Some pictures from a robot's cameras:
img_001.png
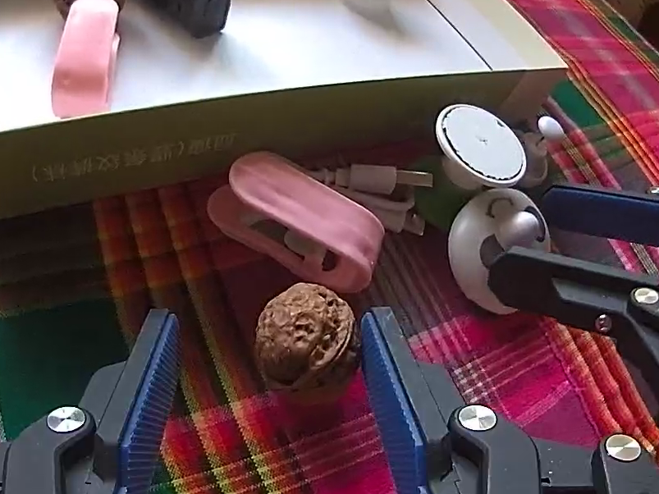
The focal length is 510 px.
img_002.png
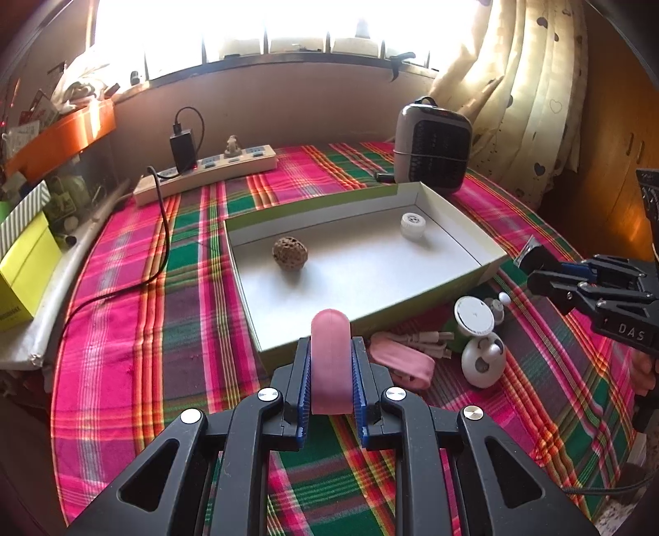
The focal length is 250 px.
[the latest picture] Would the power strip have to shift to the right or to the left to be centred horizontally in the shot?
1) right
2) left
1
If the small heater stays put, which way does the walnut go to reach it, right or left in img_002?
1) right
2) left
1
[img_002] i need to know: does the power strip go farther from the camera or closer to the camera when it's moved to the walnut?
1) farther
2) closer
2
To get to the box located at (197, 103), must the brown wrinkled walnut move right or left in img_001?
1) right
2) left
2
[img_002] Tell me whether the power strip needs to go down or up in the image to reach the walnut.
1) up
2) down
2
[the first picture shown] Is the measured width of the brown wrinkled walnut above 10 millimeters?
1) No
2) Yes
2
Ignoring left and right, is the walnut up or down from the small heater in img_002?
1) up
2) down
2
